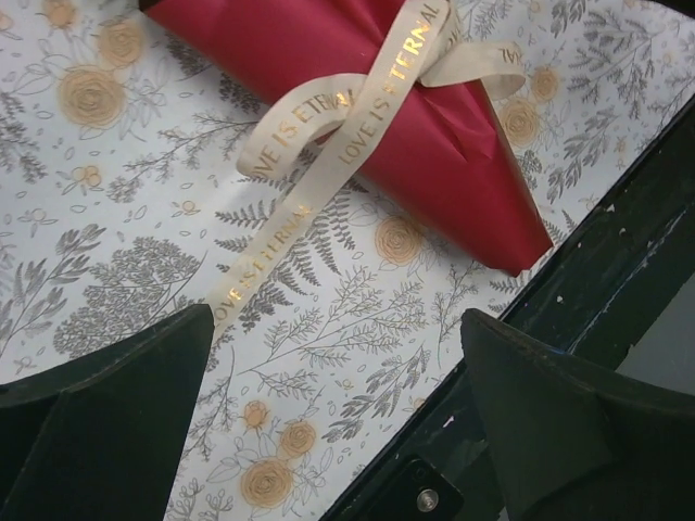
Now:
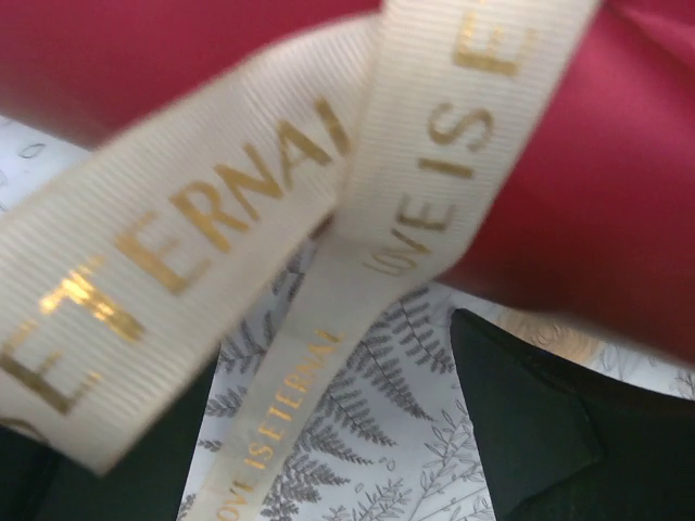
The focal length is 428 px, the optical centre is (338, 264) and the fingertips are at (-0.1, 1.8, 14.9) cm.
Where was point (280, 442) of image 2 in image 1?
[261, 272]
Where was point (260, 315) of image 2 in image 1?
[269, 200]
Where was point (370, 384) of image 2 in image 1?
[314, 248]
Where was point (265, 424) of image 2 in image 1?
[256, 260]
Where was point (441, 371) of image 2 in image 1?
[348, 248]
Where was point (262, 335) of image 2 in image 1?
[267, 210]
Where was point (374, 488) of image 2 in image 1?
[304, 312]
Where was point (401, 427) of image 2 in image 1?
[324, 276]
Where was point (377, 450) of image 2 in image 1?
[310, 288]
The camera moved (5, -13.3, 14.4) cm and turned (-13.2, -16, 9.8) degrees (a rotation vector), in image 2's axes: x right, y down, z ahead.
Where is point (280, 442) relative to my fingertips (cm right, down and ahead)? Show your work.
In image 1: (261, 272)
Lens distortion: small
Without the rotation = (261, 272) rotated by (13.2, 16, -9.8) degrees = (375, 175)
Disparity in y = 175 - 442 = -267 px
Pixels from centre = 175 - 264 = -89 px
Depth = (focal length * move down - pixels from centre * move ahead) / disparity = (428 * (-13.3) - (-89) * 14.4) / (-267) = (-5692.4 - (-1281.6)) / (-267) = -4410.8 / (-267) = 16.5 cm
Right of the camera = (x - centre x) * depth / focal length = (280 - 338) * 16.5 / 428 = -2.2 cm
Down from the camera = (y - centre y) * depth / focal length = (442 - 264) * 16.5 / 428 = 6.9 cm
From the fingertips = (right, down, depth) - fingertips = (-2.2, 6.9, 16.5) - (-0.1, 1.8, 14.9) = (-2.1, 5.1, 1.6) cm
Between the fingers? no
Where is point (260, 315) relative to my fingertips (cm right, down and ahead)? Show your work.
In image 1: (269, 200)
Lens distortion: small
Without the rotation = (269, 200) rotated by (13.2, 16, -9.8) degrees = (369, 98)
Disparity in y = 98 - 315 = -217 px
Pixels from centre = 98 - 264 = -166 px
Depth = (focal length * move down - pixels from centre * move ahead) / disparity = (428 * (-13.3) - (-166) * 14.4) / (-217) = (-5692.4 - (-2390.4)) / (-217) = -3302 / (-217) = 15.2 cm
Right of the camera = (x - centre x) * depth / focal length = (260 - 338) * 15.2 / 428 = -2.8 cm
Down from the camera = (y - centre y) * depth / focal length = (315 - 264) * 15.2 / 428 = 1.8 cm
From the fingertips = (right, down, depth) - fingertips = (-2.8, 1.8, 15.2) - (-0.1, 1.8, 14.9) = (-2.7, 0.0, 0.3) cm
Between the fingers? maybe
